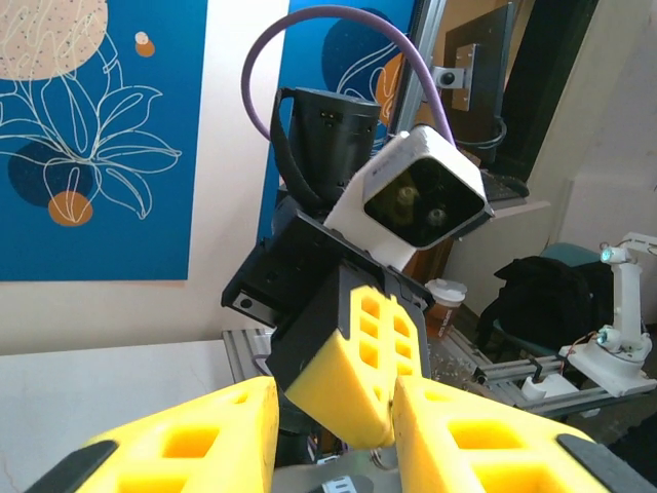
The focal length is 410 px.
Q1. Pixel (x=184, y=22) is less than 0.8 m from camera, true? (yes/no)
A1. Yes

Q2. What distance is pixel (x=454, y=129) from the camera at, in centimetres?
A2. Approx. 81.8 cm

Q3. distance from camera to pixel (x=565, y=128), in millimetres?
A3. Approx. 2203 mm

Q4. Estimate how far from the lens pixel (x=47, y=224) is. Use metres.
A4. Approx. 0.646 m

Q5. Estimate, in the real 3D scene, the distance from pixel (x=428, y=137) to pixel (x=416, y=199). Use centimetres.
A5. Approx. 2.6 cm

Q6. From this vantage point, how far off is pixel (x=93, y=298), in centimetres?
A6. Approx. 72.3 cm

